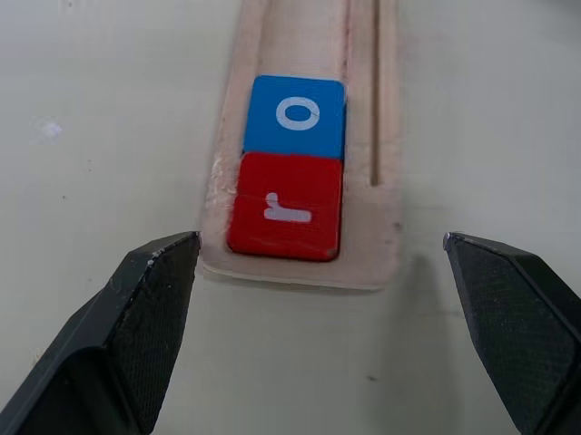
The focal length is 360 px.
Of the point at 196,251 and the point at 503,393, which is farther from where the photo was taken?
the point at 196,251

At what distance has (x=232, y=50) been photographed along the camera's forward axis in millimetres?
137

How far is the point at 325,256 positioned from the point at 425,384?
43 mm

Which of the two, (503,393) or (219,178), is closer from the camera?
(503,393)

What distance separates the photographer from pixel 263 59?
0.441 feet

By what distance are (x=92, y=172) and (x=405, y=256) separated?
10.4 centimetres

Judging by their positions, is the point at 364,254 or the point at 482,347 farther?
the point at 364,254

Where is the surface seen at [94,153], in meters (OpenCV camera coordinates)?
(-0.066, -0.022, 0.121)

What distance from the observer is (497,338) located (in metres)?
0.077

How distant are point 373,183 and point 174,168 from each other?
0.213 feet

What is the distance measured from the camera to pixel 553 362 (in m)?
0.061

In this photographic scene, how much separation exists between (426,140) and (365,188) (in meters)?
0.028

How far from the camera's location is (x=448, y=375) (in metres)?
0.095

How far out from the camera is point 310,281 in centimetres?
10.3

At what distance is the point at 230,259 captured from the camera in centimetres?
10.5

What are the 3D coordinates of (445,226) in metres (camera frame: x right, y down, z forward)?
(0.048, 0.002, 0.110)

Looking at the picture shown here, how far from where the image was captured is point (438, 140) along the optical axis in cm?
11.9

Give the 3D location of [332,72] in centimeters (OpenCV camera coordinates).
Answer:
(1.6, -5.4, 13.2)

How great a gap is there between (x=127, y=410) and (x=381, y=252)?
0.245ft

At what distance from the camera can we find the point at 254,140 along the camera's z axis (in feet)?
0.374

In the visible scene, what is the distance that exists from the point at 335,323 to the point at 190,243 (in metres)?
0.045
